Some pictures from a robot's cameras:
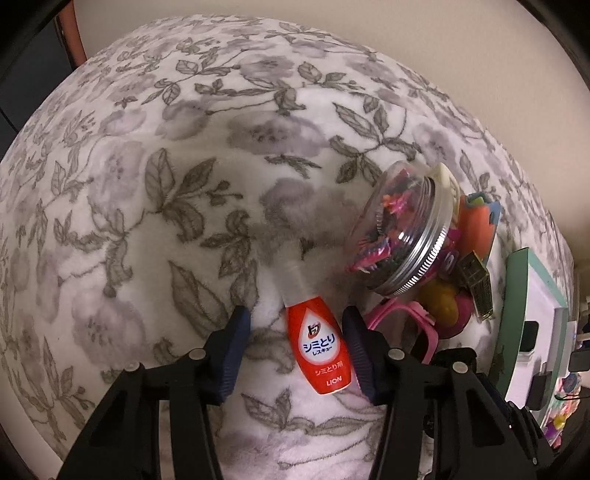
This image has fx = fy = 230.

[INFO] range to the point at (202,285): 5 inches
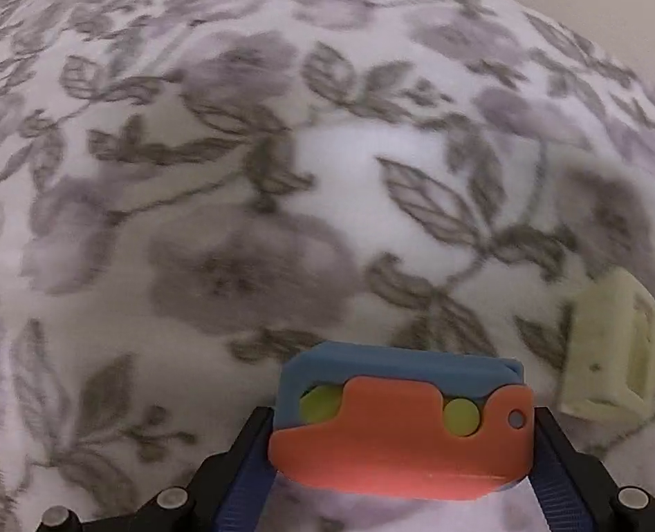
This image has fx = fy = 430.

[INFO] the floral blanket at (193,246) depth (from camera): 6 inches
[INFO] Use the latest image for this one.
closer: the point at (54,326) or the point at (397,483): The point at (397,483)
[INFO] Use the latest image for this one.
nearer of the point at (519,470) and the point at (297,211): The point at (519,470)
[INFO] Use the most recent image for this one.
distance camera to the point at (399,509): 5 inches
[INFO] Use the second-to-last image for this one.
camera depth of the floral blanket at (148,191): 5 inches
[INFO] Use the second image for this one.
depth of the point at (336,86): 8 inches
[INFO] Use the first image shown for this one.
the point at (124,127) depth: 6 inches
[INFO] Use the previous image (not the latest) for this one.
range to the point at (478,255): 5 inches
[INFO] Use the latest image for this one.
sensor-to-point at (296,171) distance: 7 inches
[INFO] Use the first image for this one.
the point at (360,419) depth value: 5 inches
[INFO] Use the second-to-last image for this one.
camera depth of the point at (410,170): 4 inches
